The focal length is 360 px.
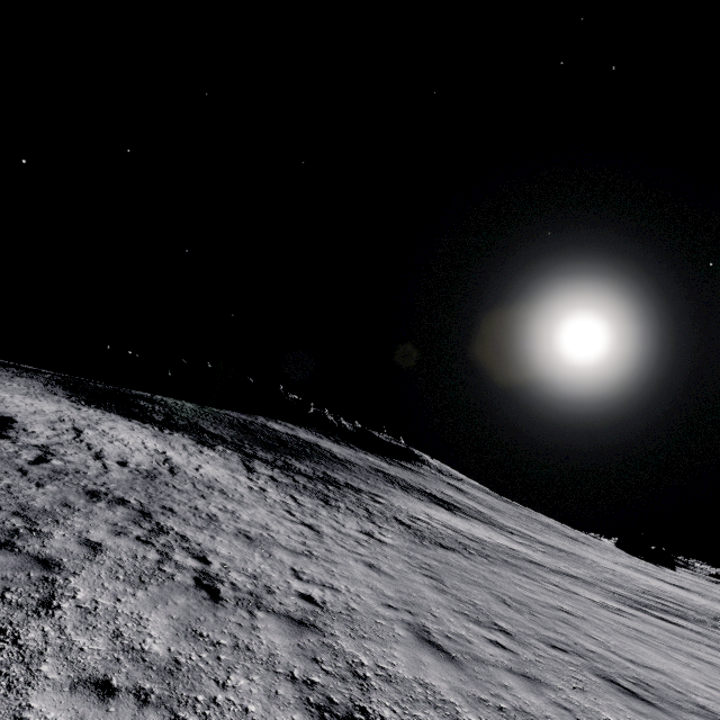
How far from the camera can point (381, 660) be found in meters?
5.50

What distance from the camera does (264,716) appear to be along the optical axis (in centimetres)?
374

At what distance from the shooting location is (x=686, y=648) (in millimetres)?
12008

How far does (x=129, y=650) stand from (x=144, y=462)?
14314mm

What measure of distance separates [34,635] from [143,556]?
9.72 ft

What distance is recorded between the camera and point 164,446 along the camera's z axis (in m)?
22.0

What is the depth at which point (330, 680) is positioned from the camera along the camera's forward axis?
4660 mm

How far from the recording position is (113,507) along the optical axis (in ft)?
30.0

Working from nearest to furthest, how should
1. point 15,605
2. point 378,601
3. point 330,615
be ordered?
point 15,605 < point 330,615 < point 378,601

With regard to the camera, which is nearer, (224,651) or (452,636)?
(224,651)

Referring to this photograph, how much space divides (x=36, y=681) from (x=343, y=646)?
385 cm

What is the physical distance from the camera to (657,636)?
1257 cm

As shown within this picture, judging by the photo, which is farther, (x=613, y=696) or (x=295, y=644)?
(x=613, y=696)

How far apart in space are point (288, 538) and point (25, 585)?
284 inches

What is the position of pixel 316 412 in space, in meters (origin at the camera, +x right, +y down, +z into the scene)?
(-9.02, 10.90, 75.00)

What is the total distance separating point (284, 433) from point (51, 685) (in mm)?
43869

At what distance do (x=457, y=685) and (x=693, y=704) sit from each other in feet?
19.5

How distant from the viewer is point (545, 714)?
529cm

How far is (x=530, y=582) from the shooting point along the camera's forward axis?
15.6m

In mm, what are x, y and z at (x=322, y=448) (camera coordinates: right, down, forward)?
(-4737, 11100, 45250)

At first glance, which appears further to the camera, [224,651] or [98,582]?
[98,582]

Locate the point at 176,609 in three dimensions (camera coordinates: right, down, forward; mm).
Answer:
(-2704, 3664, 5293)

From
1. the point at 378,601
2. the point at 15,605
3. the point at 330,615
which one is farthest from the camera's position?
the point at 378,601
